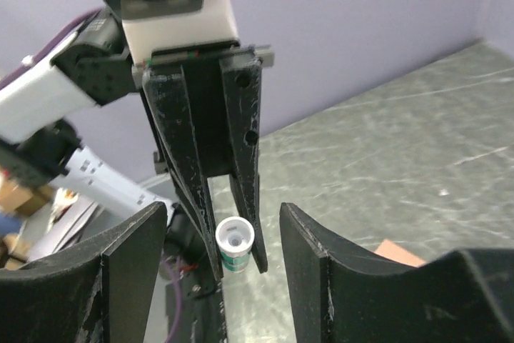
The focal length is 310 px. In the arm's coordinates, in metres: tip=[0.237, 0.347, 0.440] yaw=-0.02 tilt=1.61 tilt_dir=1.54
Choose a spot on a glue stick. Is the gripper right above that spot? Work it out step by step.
Glue stick: at (235, 246)
Spot straight below the gripper: (241, 230)
Error right in the image ≈ -0.005 m
Error up in the image ≈ -0.008 m
Image right, in the arm's axes = (cos(yaw), sin(yaw)) = (cos(-0.02), sin(-0.02)) = (1.000, -0.020)
Image up, in the arm's axes = (-sin(yaw), cos(yaw)) = (0.020, 1.000)
Move = error right · image right + error up · image up = -0.005 · (1.000, -0.020) + (-0.008) · (0.020, 1.000) = (-0.005, -0.008) m
Goal = tip + move = (0.237, 0.347) + (-0.005, -0.008) = (0.232, 0.339) m
Length of the move = √((-0.005)² + (-0.008)²) = 0.009 m
Lined up (within 0.02 m)? 0.009 < 0.02, so yes
